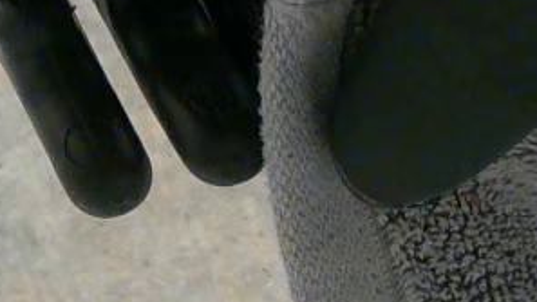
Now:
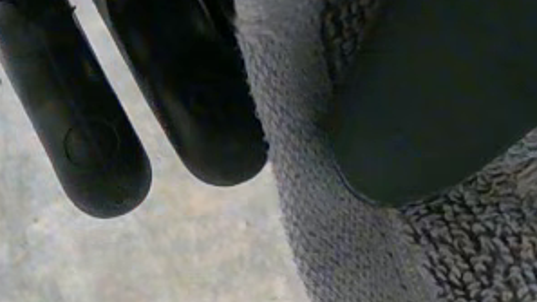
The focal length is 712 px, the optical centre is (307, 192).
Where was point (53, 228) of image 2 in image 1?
[19, 172]
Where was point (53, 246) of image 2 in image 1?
[21, 190]
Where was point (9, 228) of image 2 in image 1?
out of view
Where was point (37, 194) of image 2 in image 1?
out of view
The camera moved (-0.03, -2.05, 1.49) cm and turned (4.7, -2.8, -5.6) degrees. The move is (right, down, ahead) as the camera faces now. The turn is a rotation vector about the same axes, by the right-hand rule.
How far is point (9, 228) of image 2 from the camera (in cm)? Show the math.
Match in image 1: out of view, so can't triangulate
Depth ≈ 59.9 cm
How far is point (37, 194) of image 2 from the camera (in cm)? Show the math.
Match in image 1: out of view, so can't triangulate
Depth ≈ 60.0 cm
